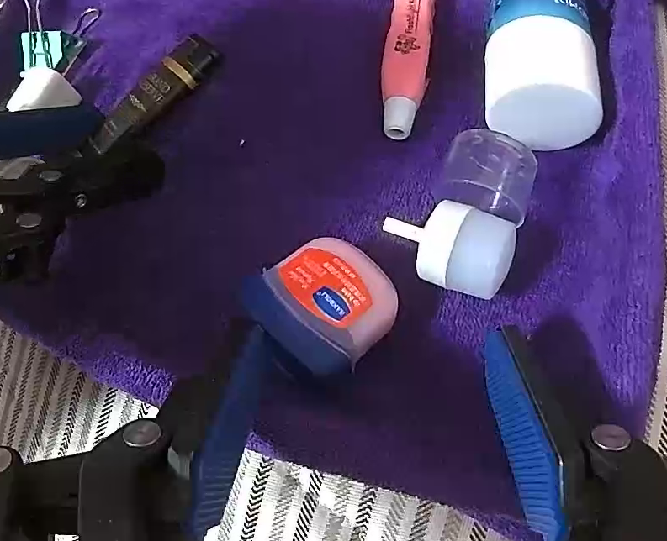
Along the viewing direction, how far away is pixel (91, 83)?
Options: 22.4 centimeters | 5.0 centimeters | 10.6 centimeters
22.4 centimeters
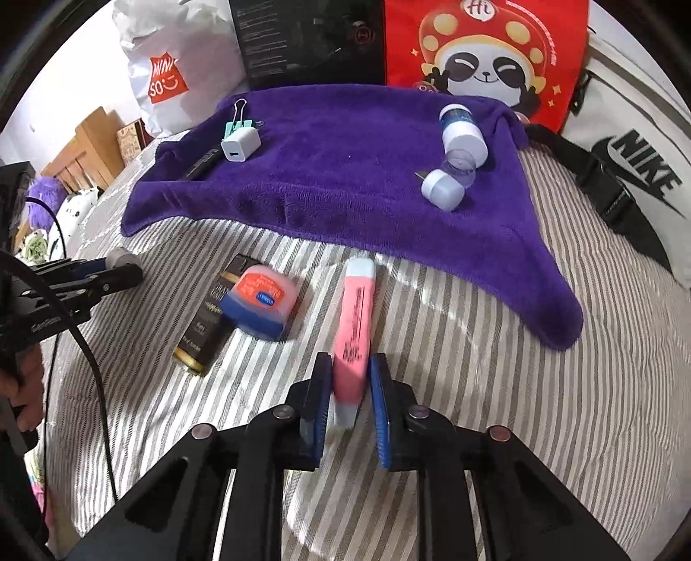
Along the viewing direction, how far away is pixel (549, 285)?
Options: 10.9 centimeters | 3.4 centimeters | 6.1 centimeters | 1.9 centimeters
10.9 centimeters
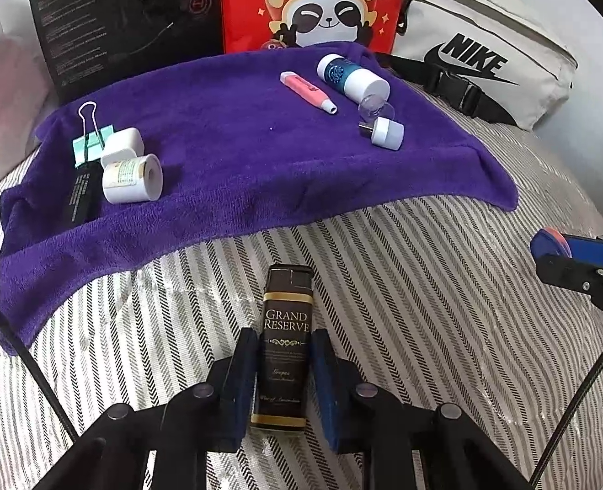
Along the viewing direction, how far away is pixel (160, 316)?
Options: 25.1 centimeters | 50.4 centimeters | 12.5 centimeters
12.5 centimeters
